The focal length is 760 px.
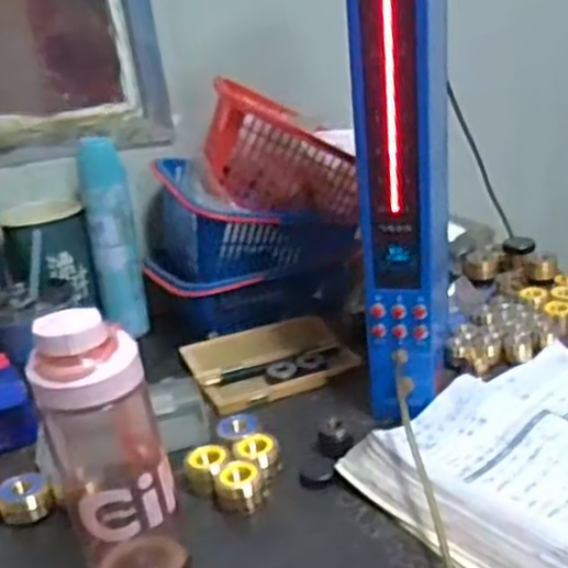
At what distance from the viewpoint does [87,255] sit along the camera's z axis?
95.6 centimetres

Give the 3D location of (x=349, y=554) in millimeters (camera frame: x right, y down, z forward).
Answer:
(51, 214, 578)

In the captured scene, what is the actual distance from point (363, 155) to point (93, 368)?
29.1 cm

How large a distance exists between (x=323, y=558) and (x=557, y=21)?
1021mm

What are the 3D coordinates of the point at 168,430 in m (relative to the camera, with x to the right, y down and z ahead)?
(-0.110, 0.146, 0.763)

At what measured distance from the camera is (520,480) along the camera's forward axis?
608 mm

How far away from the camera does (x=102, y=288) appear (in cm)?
95.8

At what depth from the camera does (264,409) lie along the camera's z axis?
2.540 ft

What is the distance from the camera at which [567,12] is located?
124.9 cm

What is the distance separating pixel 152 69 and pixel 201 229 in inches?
8.22

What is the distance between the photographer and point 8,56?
2738mm

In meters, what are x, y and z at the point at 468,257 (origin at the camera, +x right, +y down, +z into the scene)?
(0.233, -0.032, 0.945)

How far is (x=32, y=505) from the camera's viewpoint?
2.198ft

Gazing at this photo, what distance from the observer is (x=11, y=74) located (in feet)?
9.018

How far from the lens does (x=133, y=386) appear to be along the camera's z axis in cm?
52.8
